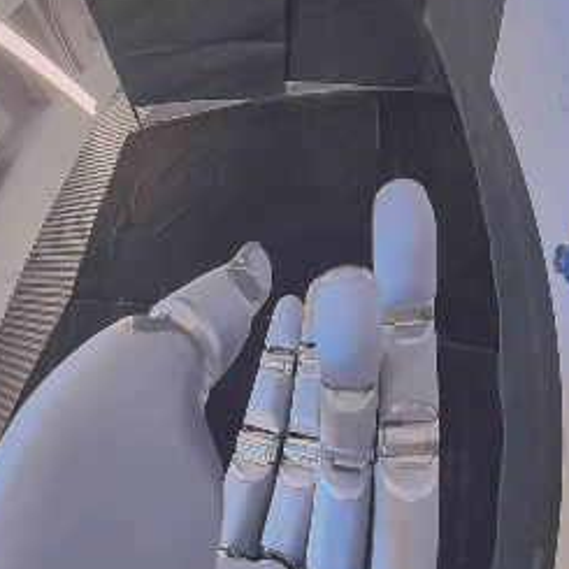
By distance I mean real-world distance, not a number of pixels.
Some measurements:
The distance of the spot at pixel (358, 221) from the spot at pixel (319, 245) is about 13.1cm.
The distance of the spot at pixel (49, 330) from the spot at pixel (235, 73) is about 117.4cm.
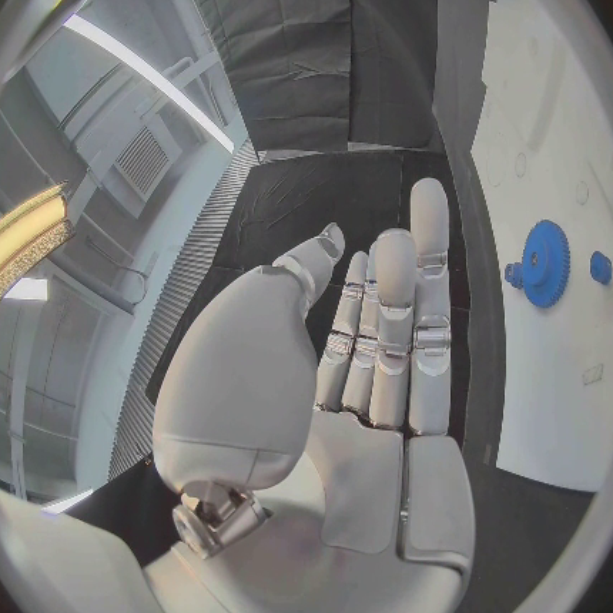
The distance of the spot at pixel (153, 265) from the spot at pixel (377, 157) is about 194.8cm.
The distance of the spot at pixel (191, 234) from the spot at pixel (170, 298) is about 52.9cm.
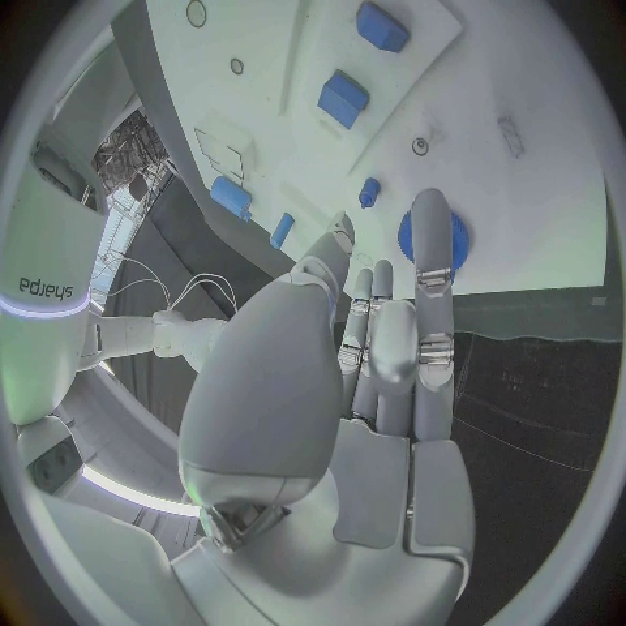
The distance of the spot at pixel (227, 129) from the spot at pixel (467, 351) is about 91.2cm.
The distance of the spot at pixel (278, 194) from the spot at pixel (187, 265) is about 137.3cm.
